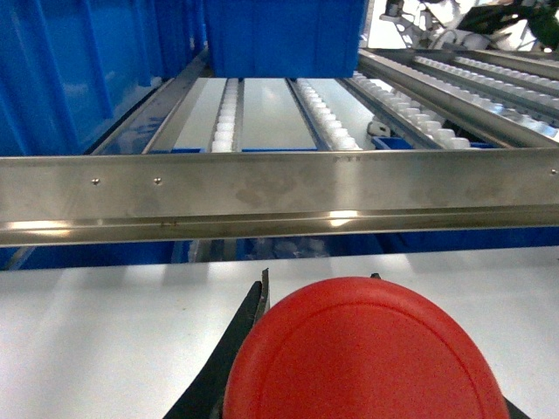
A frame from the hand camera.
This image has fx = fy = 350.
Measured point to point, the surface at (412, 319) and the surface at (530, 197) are 15.7 inches apart.
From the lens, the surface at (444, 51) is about 48.6 inches away.
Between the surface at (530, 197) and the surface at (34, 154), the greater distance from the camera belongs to the surface at (530, 197).
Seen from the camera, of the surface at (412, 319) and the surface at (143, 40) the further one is the surface at (143, 40).
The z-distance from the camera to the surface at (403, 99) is 26.1 inches.
